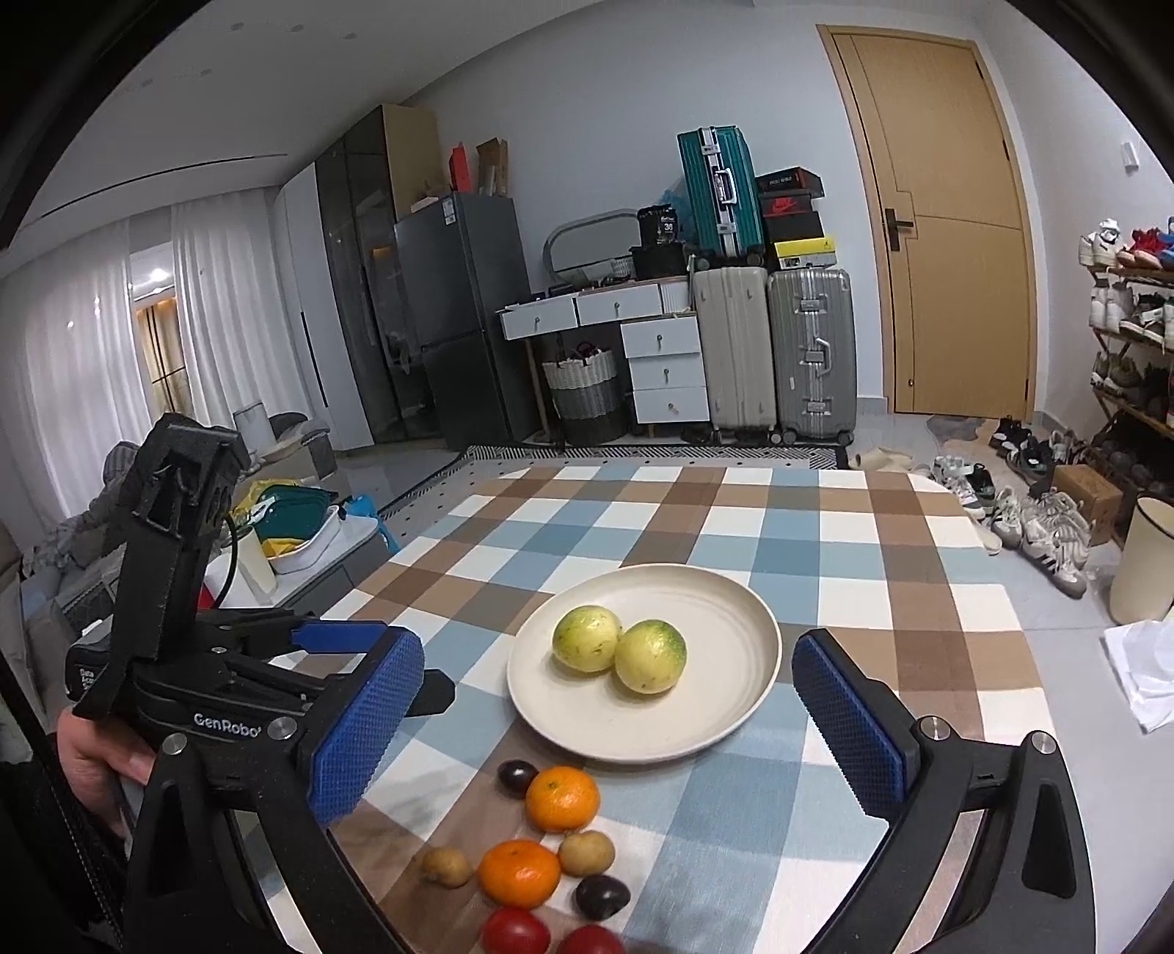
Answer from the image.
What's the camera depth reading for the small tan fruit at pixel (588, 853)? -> Roughly 17.7 centimeters.
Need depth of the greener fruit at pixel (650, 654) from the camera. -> Approximately 27.6 centimeters.
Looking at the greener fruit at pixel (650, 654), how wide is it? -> Roughly 4.7 centimeters.
